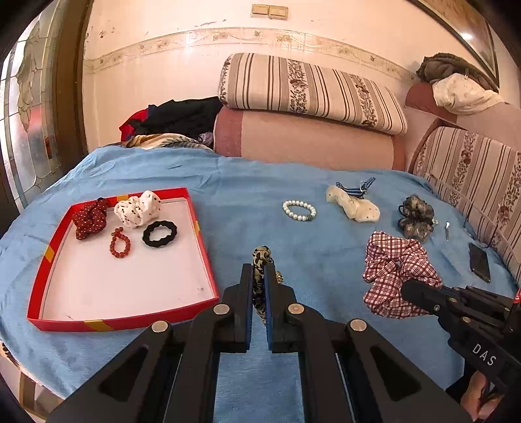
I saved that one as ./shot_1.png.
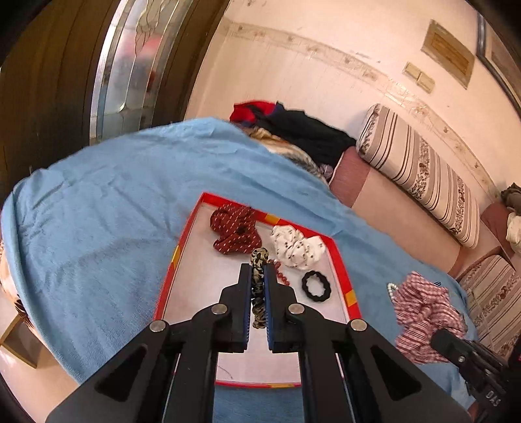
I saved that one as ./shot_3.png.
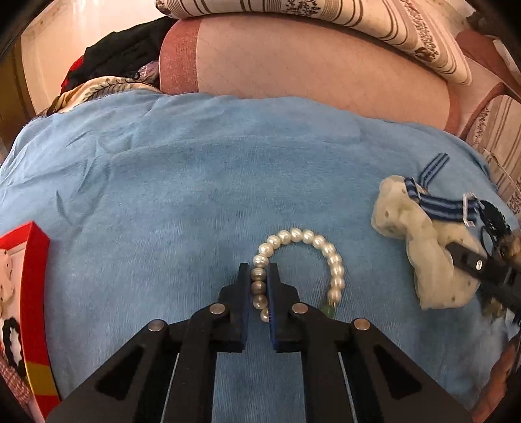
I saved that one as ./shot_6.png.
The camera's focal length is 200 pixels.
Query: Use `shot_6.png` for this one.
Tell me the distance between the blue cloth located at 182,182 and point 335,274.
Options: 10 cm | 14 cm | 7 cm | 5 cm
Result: 14 cm
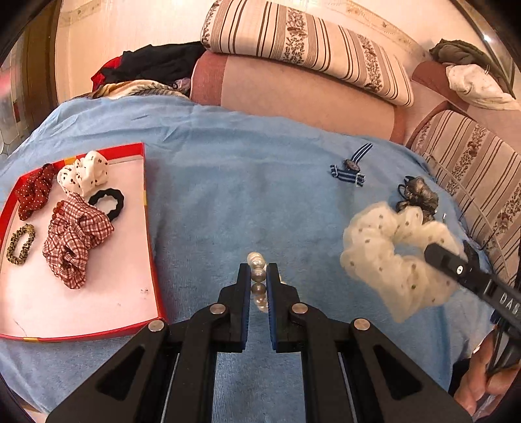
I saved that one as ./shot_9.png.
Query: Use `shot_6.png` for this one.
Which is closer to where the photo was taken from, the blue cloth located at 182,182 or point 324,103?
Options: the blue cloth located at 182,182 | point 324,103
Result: the blue cloth located at 182,182
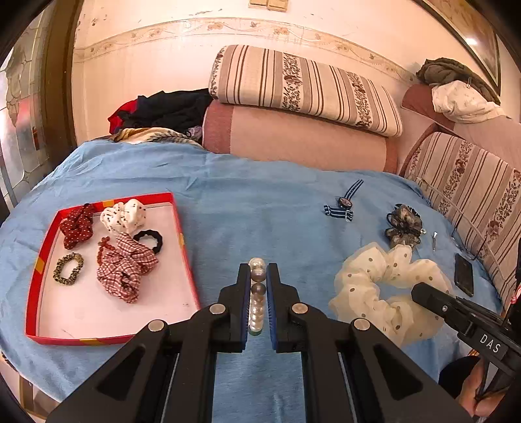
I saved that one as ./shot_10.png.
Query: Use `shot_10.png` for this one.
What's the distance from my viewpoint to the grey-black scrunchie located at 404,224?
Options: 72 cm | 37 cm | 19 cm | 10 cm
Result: 37 cm
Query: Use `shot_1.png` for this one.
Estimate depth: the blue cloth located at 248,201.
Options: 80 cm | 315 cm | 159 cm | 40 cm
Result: 40 cm
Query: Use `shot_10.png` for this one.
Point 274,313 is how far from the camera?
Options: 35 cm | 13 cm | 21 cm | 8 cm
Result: 8 cm
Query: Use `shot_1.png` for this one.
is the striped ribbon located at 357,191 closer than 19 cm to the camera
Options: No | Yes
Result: No
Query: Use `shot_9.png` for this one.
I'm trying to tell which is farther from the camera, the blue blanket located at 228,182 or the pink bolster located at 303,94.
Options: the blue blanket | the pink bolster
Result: the pink bolster
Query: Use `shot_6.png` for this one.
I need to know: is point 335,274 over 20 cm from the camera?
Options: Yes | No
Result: No
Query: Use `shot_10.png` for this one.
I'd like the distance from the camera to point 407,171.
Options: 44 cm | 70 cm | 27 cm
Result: 70 cm
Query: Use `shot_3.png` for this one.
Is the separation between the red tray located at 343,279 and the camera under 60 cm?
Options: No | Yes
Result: Yes
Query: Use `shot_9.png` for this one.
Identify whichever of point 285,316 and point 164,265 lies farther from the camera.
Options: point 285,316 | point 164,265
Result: point 164,265
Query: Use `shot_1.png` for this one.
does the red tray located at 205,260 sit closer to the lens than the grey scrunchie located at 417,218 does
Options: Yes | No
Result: Yes
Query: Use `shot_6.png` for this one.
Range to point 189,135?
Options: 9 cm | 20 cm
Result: 20 cm
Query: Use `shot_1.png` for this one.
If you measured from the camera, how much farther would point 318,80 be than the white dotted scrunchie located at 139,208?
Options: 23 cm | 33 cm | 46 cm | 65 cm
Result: 33 cm
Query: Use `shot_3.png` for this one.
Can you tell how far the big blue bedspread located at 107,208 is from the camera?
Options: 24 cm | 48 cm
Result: 24 cm
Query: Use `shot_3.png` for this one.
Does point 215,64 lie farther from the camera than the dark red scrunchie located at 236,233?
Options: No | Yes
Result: Yes
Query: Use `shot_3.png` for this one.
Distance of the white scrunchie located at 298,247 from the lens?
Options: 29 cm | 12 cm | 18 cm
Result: 29 cm
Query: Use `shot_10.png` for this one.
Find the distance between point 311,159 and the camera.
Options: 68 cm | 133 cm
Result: 68 cm
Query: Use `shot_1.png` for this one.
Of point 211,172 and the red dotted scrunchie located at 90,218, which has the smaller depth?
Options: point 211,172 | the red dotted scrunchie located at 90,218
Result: the red dotted scrunchie located at 90,218
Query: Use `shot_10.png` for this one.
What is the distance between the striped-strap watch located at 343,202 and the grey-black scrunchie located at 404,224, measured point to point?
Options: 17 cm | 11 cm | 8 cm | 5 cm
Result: 17 cm
